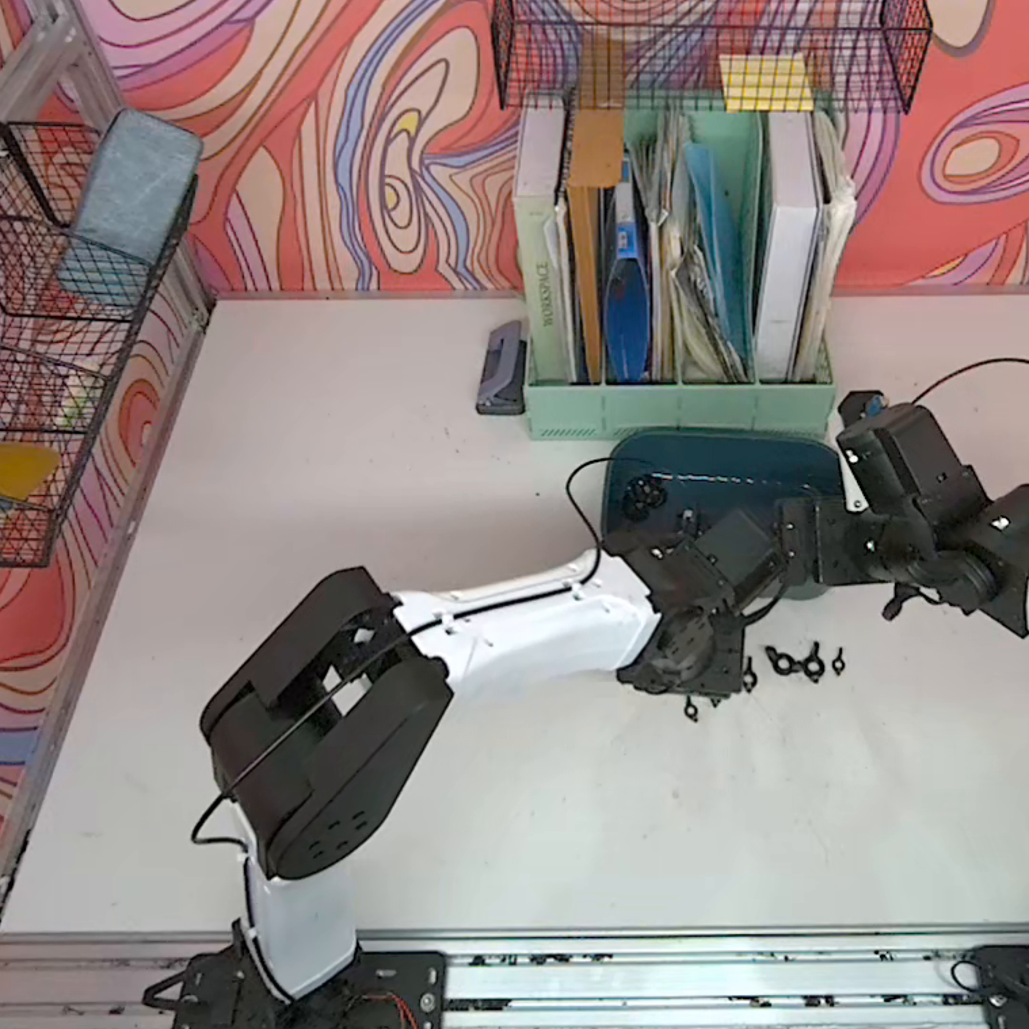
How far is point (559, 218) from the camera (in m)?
0.912
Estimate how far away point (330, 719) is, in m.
0.503
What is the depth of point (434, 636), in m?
0.508
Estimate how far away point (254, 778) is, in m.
0.479
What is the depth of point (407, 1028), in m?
0.734
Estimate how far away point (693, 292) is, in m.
0.959
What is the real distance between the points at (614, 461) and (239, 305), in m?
0.561
